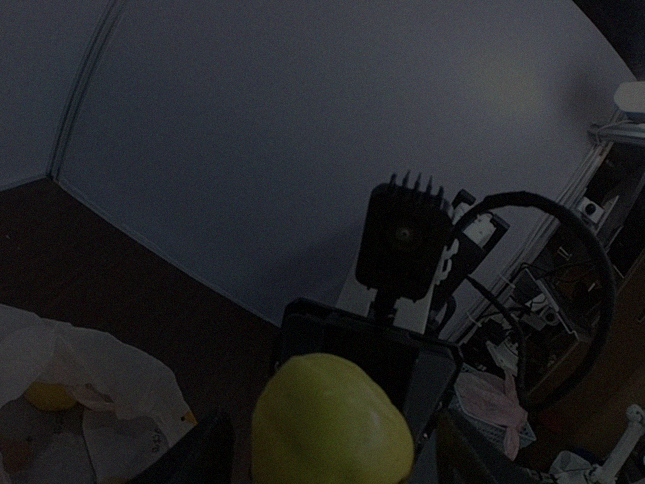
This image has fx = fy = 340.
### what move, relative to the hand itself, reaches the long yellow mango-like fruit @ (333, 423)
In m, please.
0.001 m left, 0.032 m up and 0.022 m back in the hand's frame.

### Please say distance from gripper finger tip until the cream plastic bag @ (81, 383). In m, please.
Close to 0.300 m.

